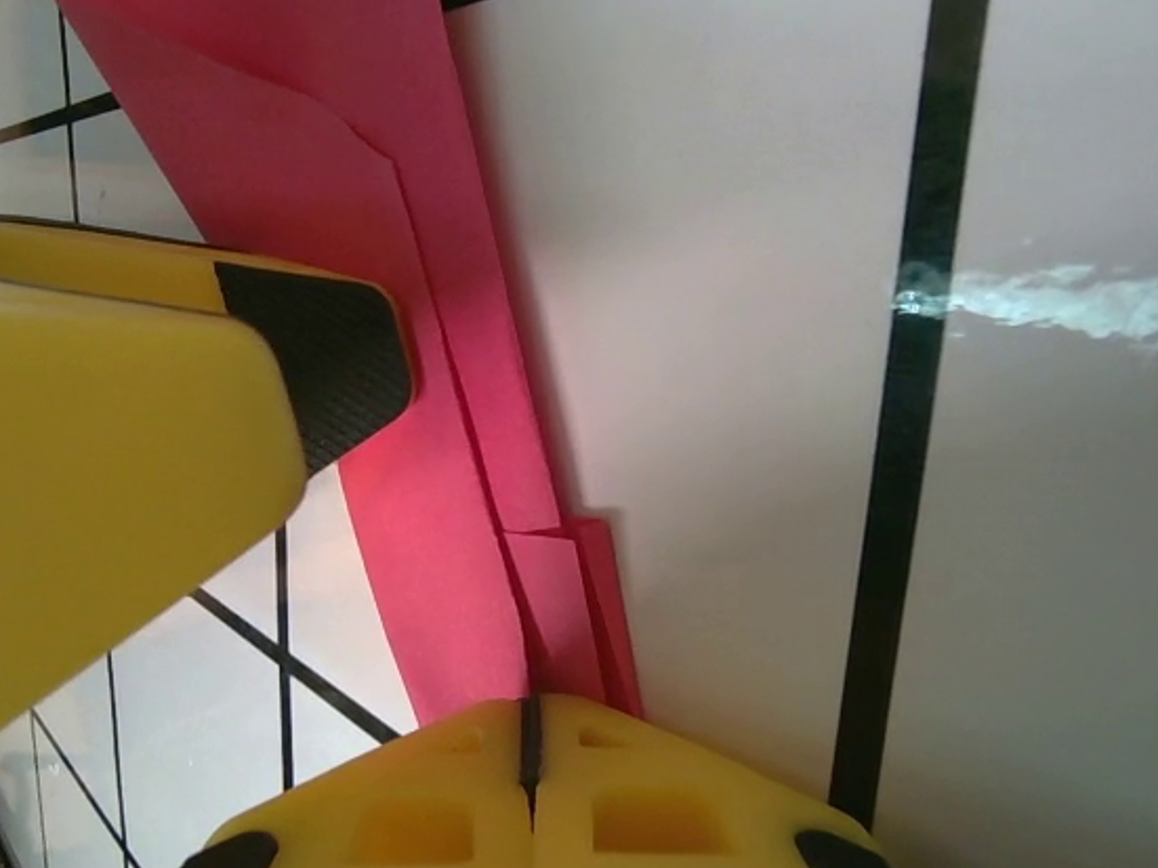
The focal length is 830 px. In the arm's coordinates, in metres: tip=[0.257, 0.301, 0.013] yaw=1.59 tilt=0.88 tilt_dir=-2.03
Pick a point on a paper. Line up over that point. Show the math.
Paper: pixel (278, 62)
Going straight down, the gripper lands at: (559, 731)
Offset right in the picture ~ -0.040 m
Offset up in the picture ~ 0.083 m
Picture right, in the arm's axes = (cos(yaw), sin(yaw)) = (cos(1.59), sin(1.59)) = (-0.019, 1.000)
Picture up, in the arm's axes = (-sin(yaw), cos(yaw)) = (-1.000, -0.019)
Move = offset right * picture right + offset up * picture up = -0.040 * (-0.019, 1.000) + 0.083 * (-1.000, -0.019) = (-0.082, -0.042) m
Target = tip + move = (0.257, 0.301) + (-0.082, -0.042) = (0.175, 0.259) m
Distance to move = sqrt((-0.082)**2 + (-0.042)**2) = 0.092 m
Lined up to begin with (within 0.02 m)? 0.092 >= 0.02, so no
